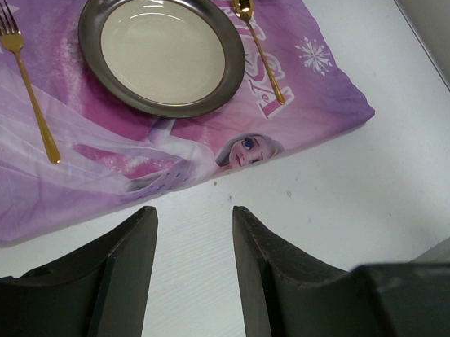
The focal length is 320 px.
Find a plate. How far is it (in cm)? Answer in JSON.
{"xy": [160, 45], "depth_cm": 43.9}
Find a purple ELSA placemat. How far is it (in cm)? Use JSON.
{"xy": [124, 155], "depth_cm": 37.0}
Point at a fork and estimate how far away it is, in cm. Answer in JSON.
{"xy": [10, 34], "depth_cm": 37.6}
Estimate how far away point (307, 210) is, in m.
0.443
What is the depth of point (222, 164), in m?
0.402
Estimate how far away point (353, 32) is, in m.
0.605
